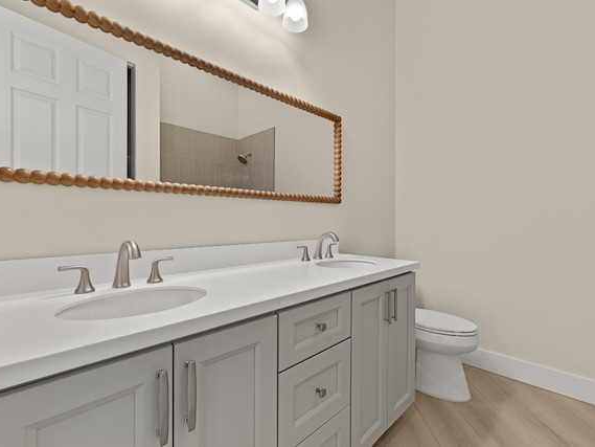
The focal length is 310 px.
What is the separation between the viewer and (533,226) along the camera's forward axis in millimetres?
1851

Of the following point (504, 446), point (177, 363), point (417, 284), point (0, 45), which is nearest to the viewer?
point (177, 363)

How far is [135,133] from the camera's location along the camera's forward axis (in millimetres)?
1105

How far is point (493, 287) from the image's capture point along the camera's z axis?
2012mm

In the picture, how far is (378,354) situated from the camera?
1.27 m

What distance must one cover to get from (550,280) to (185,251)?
2.06 metres

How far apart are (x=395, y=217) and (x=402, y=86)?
3.47 feet

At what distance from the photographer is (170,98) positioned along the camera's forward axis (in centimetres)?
121

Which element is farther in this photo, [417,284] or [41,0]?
[417,284]

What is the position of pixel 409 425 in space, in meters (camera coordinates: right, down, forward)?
(0.56, 1.01, 1.51)

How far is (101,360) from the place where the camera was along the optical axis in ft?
1.83

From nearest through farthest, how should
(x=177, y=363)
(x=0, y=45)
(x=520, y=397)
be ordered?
(x=177, y=363) → (x=0, y=45) → (x=520, y=397)

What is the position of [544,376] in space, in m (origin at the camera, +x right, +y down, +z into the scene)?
(1.50, 0.93, 1.81)

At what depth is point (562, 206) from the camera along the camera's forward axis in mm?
1754

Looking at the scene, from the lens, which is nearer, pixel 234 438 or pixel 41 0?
pixel 234 438

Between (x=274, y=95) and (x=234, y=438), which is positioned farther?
(x=274, y=95)

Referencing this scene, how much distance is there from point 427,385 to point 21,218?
6.67 ft

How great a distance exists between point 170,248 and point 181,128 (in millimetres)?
482

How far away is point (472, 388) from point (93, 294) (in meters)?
2.05

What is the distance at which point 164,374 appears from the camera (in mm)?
622

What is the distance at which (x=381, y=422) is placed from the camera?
1.29m

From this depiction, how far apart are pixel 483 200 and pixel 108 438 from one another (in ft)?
7.40

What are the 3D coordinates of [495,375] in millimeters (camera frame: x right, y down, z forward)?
(1307, 1002, 1981)
